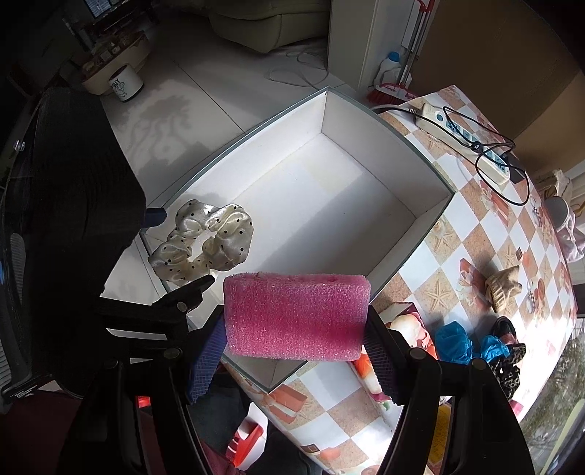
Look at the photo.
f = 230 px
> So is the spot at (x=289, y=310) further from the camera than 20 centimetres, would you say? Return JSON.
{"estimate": false}
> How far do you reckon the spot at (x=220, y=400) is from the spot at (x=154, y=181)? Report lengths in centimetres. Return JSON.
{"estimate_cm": 106.3}
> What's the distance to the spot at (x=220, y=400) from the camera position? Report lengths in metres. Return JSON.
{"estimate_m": 0.354}
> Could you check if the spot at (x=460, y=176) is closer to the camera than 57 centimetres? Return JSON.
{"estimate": true}
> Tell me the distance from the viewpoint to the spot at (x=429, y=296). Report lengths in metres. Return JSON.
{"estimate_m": 0.278}
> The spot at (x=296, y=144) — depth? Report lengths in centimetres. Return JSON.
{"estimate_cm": 30.8}
